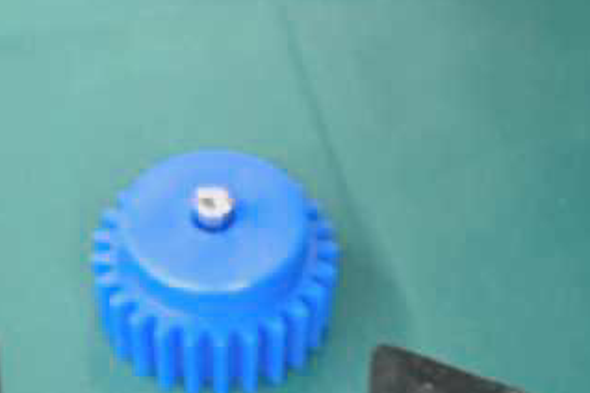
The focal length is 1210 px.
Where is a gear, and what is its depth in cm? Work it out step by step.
Pixel: (212, 253)
Edge pixels: (95, 273), (336, 273)
Apparent span = 336 - 95 = 241 px
Physical span: about 7.8 cm
Distance from the camera = focal length * physical span / apparent span = 1210 * 7.8 / 241 = 39.2 cm
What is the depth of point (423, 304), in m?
0.412
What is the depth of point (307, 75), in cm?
48.1
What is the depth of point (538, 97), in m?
0.470
